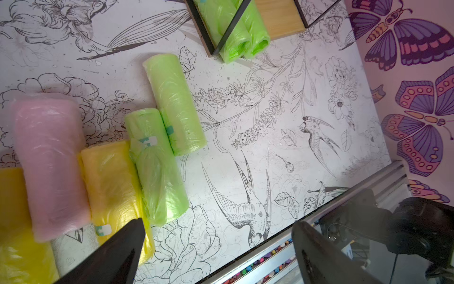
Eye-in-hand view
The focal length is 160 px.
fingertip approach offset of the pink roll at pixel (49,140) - 3.2 inches
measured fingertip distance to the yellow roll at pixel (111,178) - 5.7 inches
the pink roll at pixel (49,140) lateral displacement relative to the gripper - left 6.8 inches
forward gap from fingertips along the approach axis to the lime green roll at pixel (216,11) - 9.7 inches
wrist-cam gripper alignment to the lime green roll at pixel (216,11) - left 0.2 inches and up 5.6 inches
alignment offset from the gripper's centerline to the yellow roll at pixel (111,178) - left 4.7 inches and down 1.1 inches
